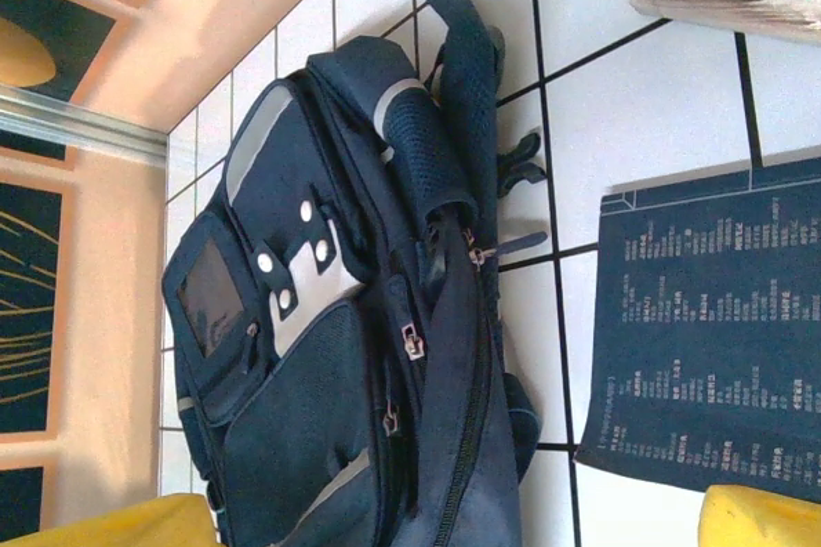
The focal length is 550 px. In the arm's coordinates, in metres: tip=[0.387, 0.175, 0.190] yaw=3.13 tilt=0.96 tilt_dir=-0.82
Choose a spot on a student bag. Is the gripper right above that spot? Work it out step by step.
Student bag: pixel (318, 435)
Where the gripper would land: (746, 457)
Offset right in the picture ≈ -0.242 m
Offset up in the picture ≈ 0.004 m
Picture right, in the arm's axes = (cos(yaw), sin(yaw)) = (cos(3.13), sin(3.13)) = (-1.000, 0.012)
Picture up, in the arm's axes = (-sin(yaw), cos(yaw)) = (-0.012, -1.000)
Move = offset right × picture right + offset up × picture up = -0.242 × (-1.000, 0.012) + 0.004 × (-0.012, -1.000) = (0.242, -0.007) m
Target = tip + move = (0.387, 0.175) + (0.242, -0.007) = (0.629, 0.168) m
Distance to move = √(0.242² + (-0.007)²) = 0.242 m
Lined up (within 0.02 m)? 0.242 ≥ 0.02, so no
